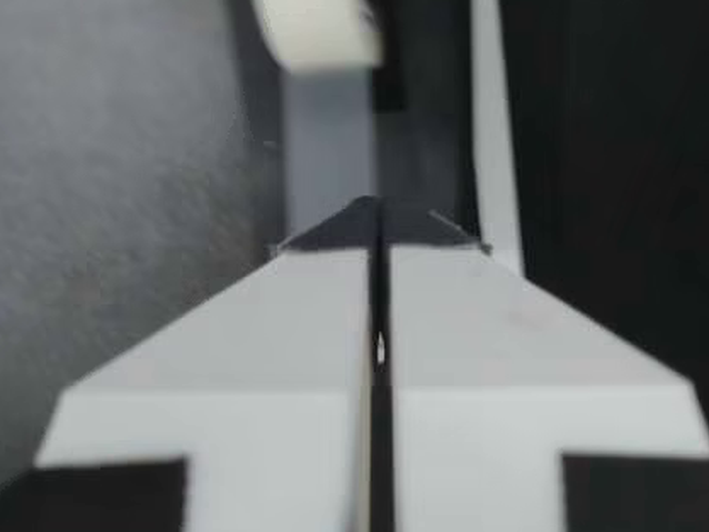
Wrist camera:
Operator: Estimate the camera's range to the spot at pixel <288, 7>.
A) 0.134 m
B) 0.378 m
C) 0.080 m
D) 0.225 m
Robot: D
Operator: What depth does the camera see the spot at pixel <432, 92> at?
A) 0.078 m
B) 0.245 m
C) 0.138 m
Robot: B
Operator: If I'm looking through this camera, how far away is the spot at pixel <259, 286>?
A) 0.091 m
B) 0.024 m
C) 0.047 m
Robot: A
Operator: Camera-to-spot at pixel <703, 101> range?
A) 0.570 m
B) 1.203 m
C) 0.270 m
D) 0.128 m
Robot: C
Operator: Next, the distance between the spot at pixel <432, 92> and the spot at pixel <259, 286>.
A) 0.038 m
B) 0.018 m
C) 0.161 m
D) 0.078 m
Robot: C
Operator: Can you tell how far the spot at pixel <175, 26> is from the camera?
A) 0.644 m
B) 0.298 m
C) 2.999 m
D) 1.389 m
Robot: B
